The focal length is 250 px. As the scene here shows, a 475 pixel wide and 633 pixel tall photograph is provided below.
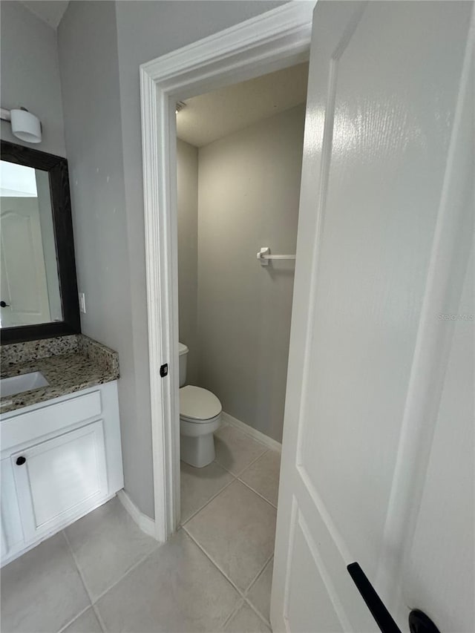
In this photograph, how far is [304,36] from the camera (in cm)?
64

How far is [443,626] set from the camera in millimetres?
308

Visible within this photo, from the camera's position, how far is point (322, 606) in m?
0.60

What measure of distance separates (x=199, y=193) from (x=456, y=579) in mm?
2402

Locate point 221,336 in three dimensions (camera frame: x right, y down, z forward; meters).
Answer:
(-0.14, 0.18, 2.22)

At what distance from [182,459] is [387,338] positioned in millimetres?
1872

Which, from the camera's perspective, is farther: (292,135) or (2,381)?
(292,135)

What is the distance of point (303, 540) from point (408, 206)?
863mm

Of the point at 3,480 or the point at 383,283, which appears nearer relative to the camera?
the point at 383,283

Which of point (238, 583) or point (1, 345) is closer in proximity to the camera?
point (238, 583)

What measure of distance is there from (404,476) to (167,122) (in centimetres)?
124

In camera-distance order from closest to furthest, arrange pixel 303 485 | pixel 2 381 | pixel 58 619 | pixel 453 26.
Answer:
pixel 453 26, pixel 303 485, pixel 58 619, pixel 2 381

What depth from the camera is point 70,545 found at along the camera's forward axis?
1.27 m

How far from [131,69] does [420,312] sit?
128 cm

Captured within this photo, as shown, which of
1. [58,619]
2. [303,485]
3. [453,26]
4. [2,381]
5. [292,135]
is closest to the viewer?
[453,26]

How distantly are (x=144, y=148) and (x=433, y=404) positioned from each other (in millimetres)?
1153

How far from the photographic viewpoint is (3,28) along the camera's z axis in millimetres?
1166

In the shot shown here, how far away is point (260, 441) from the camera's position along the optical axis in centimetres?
207

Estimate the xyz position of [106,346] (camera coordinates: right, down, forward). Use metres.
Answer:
(-0.73, 0.17, 1.38)

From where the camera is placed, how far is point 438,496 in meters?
0.32

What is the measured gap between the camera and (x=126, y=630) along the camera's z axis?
97 centimetres

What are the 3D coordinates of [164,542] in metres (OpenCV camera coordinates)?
(-0.38, 1.18, 1.29)

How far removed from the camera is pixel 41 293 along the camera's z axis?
1.49 m
